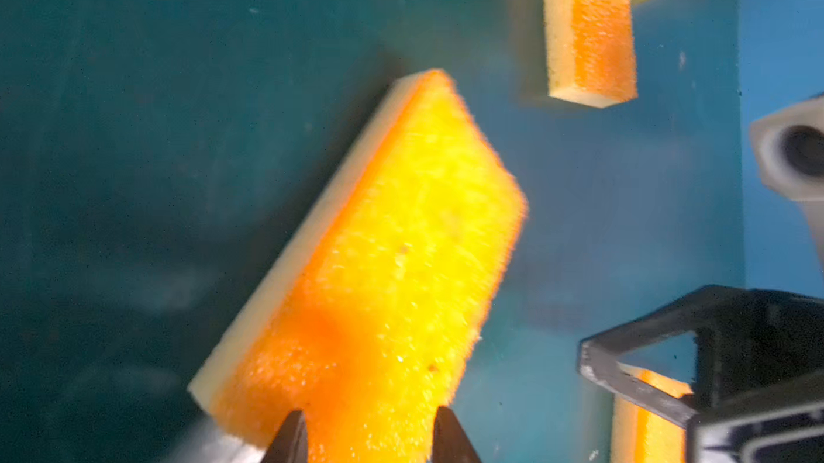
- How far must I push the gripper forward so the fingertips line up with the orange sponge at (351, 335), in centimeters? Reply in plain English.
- The approach-axis offset between the TCP and the orange sponge at (351, 335) is 1.6 cm.
